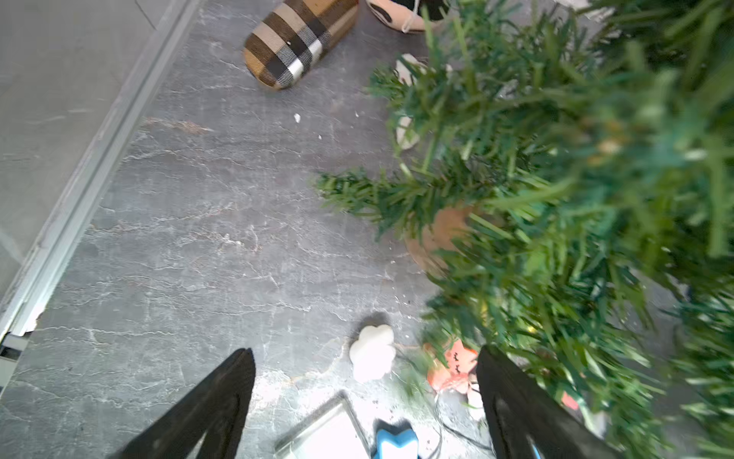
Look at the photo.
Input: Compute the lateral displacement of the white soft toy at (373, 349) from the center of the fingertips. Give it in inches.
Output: 0.3 inches to the right
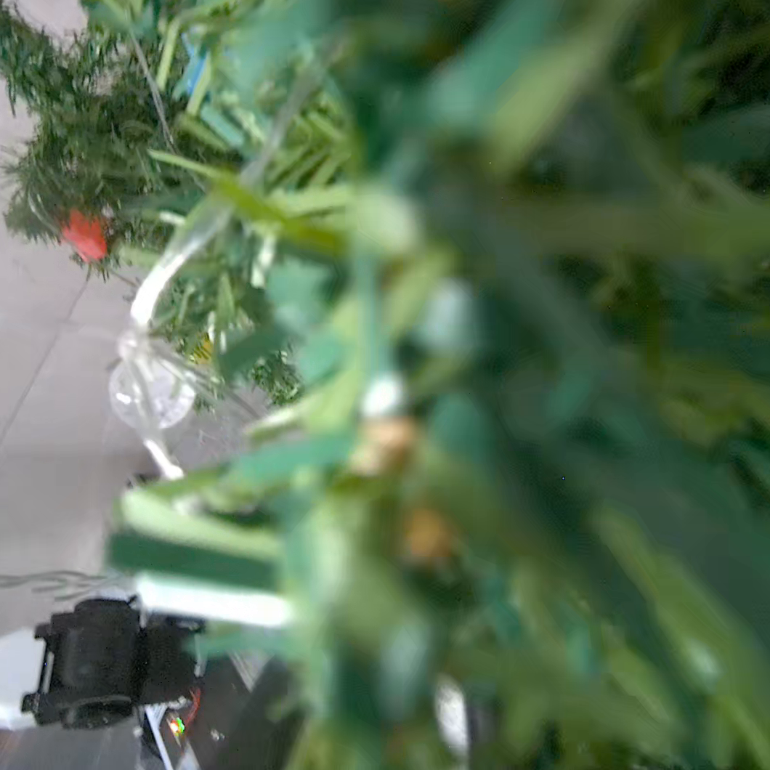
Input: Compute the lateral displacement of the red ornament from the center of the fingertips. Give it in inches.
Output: 8.7 inches to the left
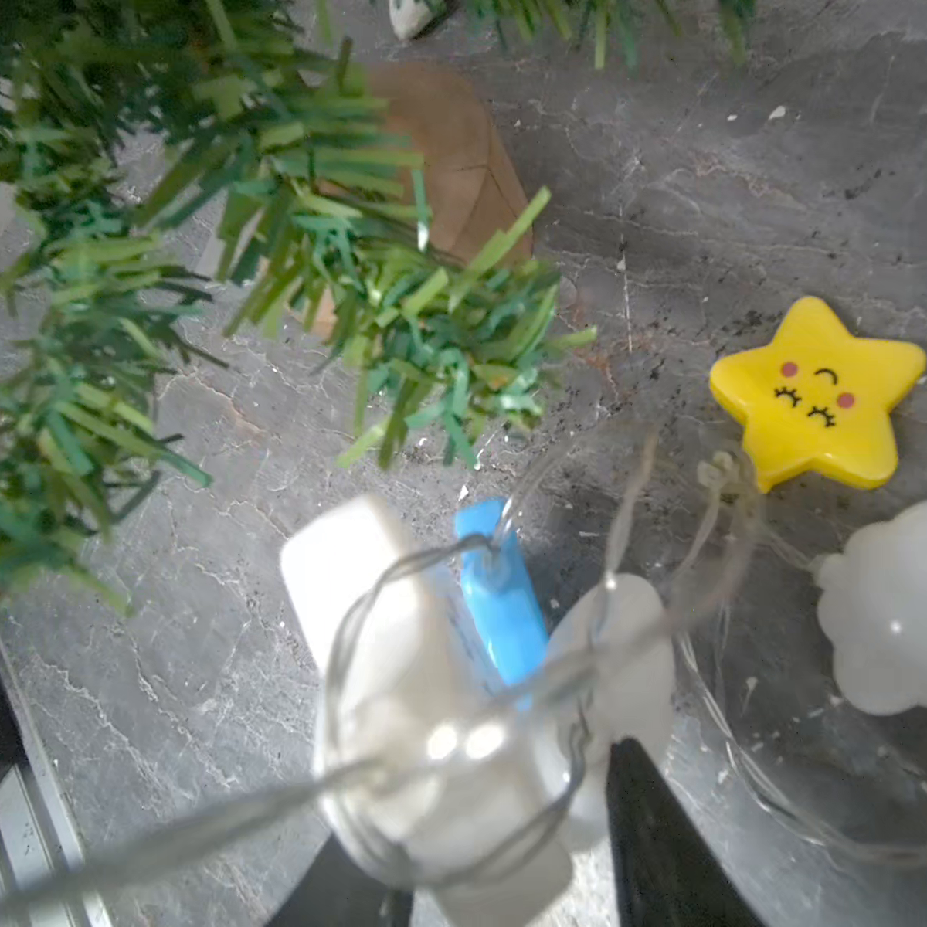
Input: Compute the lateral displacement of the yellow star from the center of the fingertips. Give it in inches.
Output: 3.5 inches to the right
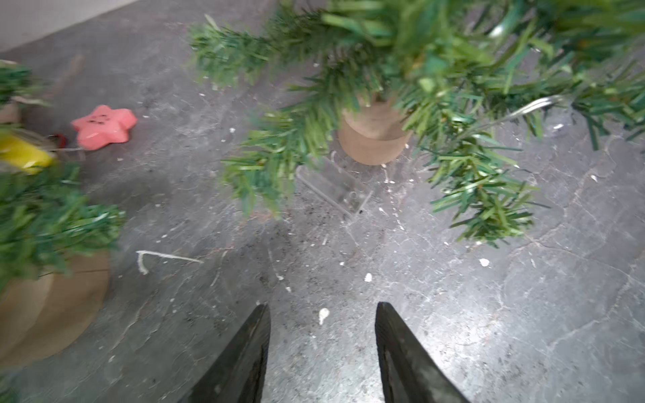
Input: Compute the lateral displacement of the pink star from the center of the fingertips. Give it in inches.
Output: 9.9 inches to the left
